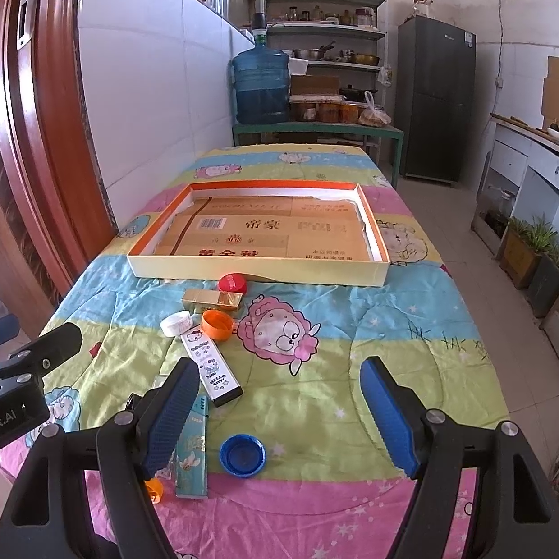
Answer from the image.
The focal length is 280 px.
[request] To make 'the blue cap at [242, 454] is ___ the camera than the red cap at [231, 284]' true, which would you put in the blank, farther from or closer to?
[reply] closer to
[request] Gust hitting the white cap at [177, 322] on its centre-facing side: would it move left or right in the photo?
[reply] left
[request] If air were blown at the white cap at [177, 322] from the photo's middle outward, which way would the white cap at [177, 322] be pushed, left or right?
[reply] left
